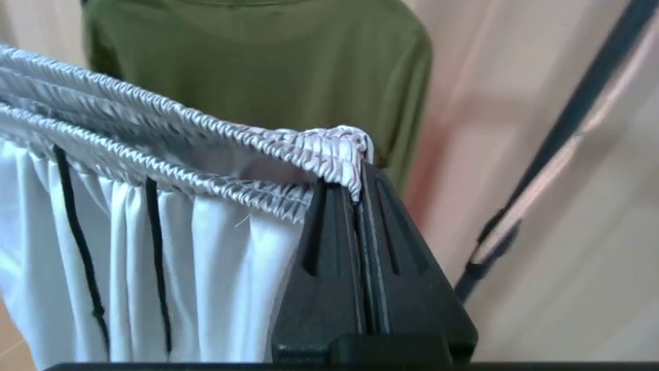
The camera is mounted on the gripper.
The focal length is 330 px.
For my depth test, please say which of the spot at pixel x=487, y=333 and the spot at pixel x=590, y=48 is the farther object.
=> the spot at pixel x=487, y=333
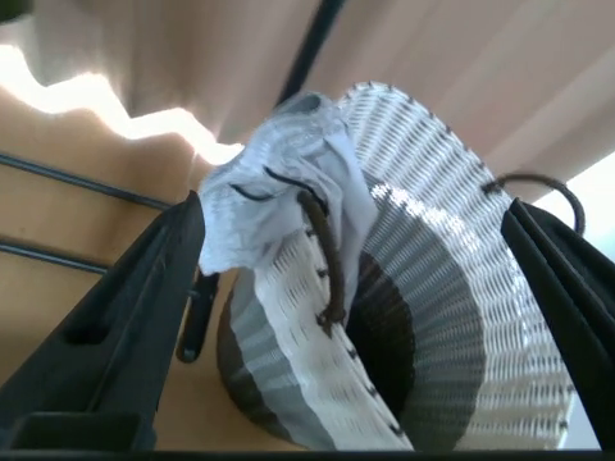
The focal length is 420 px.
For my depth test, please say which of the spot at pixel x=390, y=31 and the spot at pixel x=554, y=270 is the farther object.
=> the spot at pixel x=390, y=31
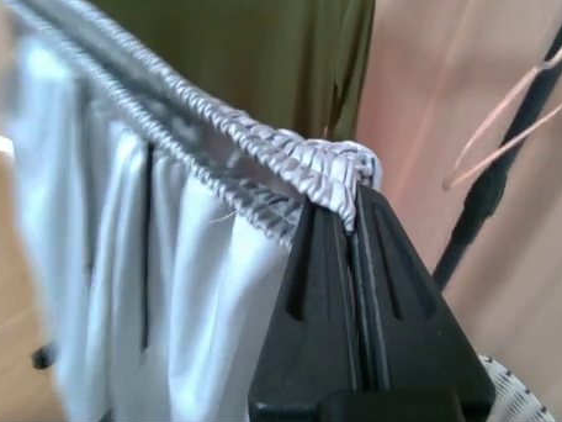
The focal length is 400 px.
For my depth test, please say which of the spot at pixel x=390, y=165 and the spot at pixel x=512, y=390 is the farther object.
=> the spot at pixel x=390, y=165
